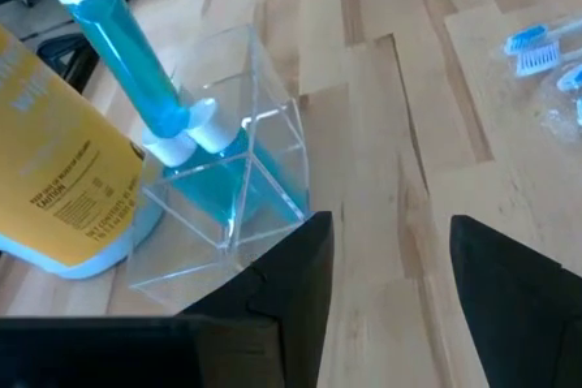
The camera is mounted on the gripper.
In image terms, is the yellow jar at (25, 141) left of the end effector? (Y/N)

Y

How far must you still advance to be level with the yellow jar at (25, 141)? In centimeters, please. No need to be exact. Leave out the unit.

12

